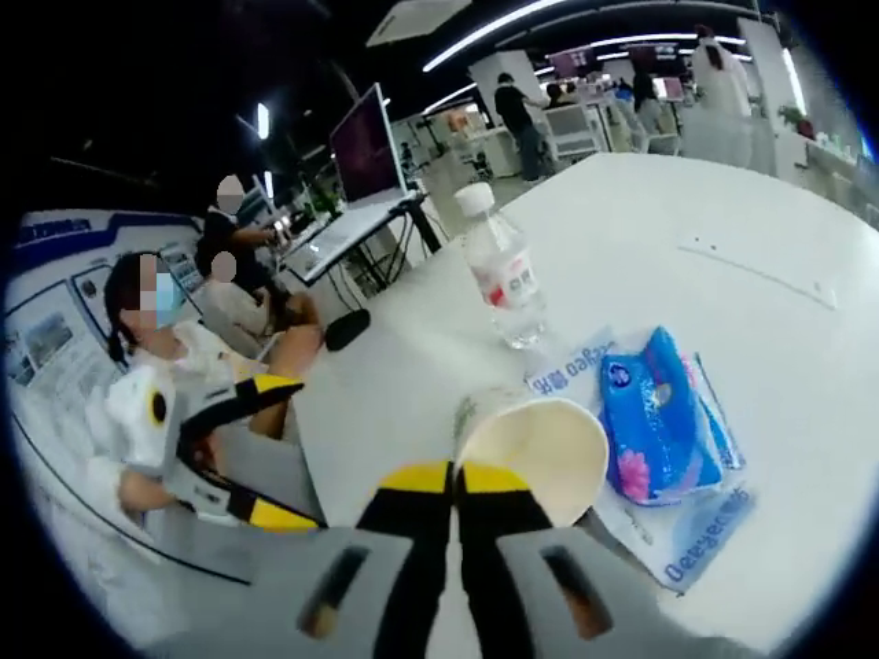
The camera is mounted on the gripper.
Drawing a vertical divider line midway between the blue tissue packet seen at 657,419 and the white paper cup, which side of it is the blue tissue packet seen at 657,419 on, right or left?
a) left
b) right
b) right
If the white paper cup and the blue tissue packet seen at 657,419 exchange spots in this image, where does the white paper cup sit relative to the blue tissue packet seen at 657,419, left or right?
a) right
b) left
a) right
Does the bottle seen at 496,247 fall short of being as far from the camera as the blue tissue packet seen at 657,419?
a) no
b) yes
a) no
